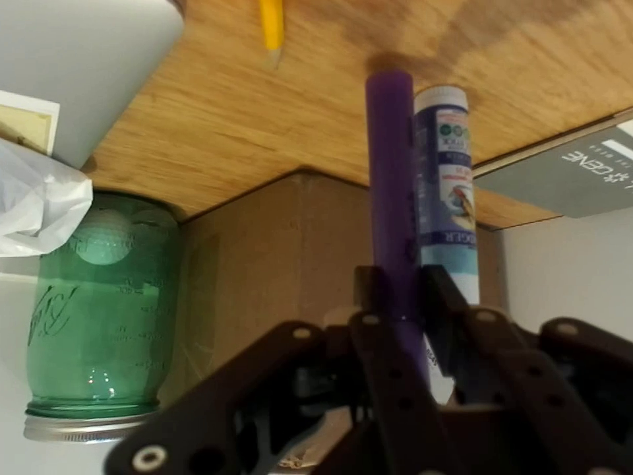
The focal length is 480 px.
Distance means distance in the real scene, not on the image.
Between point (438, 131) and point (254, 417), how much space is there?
13.7 cm

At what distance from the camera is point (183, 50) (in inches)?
7.02

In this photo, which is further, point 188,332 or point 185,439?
point 188,332

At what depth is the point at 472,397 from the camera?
115mm

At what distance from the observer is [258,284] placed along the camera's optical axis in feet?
0.97

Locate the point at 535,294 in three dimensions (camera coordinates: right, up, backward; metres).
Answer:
(0.173, -0.045, -0.384)

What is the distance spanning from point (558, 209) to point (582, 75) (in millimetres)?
162

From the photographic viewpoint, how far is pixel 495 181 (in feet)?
0.92

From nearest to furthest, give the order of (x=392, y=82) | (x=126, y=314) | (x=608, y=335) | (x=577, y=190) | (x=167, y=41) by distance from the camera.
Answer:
(x=608, y=335) → (x=167, y=41) → (x=392, y=82) → (x=577, y=190) → (x=126, y=314)

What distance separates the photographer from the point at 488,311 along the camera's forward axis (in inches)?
5.09

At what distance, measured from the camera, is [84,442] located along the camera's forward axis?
309mm

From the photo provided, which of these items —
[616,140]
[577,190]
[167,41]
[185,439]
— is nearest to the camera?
[185,439]

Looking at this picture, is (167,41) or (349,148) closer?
(167,41)

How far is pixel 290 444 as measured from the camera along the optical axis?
11.3 cm

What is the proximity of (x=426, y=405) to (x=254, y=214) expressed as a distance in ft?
0.79

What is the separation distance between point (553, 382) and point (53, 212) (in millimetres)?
275

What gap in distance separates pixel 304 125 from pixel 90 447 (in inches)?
12.92

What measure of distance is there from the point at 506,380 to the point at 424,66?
5.08 inches

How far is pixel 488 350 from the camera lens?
0.11 m

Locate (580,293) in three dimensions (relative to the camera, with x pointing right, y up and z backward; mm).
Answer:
(194, -41, -357)

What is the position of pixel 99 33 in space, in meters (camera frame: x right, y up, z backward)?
(-0.066, 0.062, -0.148)

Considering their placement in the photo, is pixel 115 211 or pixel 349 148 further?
pixel 115 211

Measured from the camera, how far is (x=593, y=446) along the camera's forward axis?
0.244ft
